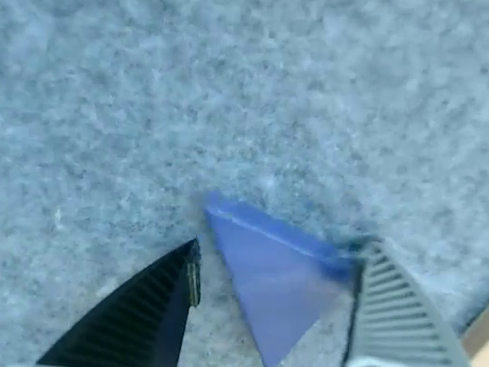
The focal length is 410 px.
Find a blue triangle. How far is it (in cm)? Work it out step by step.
Pixel: (277, 291)
Opposite edges: (232, 284), (333, 243)
Size in pixels = √((333 - 232)² + (284 - 243)²) = 109 px
Real size ≈ 3.0 cm
Distance from the camera = focal length · real size / size in pixels = 410 · 3.0 / 109 = 11.3 cm
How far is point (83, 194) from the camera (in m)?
0.11
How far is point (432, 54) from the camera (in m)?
0.09
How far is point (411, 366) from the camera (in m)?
0.08
